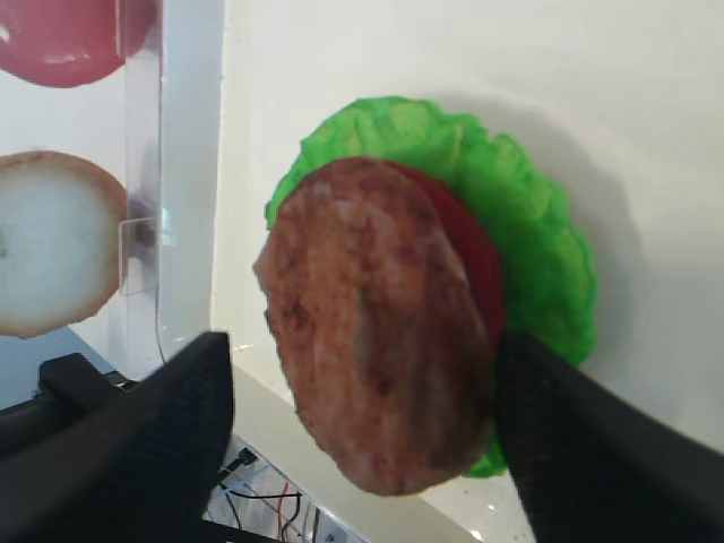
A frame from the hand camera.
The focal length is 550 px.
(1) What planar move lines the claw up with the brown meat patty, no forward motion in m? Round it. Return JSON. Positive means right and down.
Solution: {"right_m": 0.00, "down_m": -0.01}
